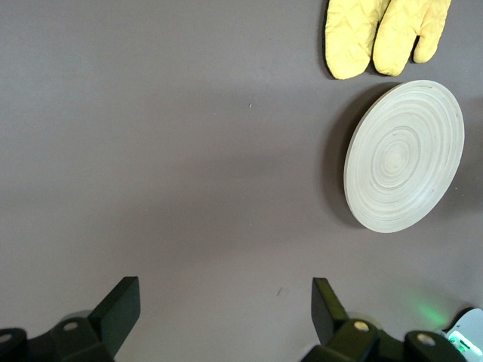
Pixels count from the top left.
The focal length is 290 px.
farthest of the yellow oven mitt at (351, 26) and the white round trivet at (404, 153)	The white round trivet.
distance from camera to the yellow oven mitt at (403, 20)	48.0 cm.
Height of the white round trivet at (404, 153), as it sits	4.2 cm.
